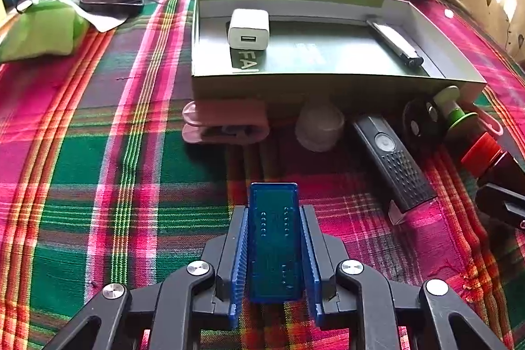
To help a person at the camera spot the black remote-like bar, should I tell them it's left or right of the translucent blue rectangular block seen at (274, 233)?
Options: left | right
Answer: right
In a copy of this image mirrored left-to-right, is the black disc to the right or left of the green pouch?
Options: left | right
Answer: left
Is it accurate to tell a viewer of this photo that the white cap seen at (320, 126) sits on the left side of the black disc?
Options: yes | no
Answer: yes
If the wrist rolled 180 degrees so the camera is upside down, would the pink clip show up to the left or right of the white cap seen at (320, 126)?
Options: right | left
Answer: right
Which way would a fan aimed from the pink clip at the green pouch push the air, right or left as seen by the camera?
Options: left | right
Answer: left
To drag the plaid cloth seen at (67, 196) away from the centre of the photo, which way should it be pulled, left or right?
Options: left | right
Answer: left
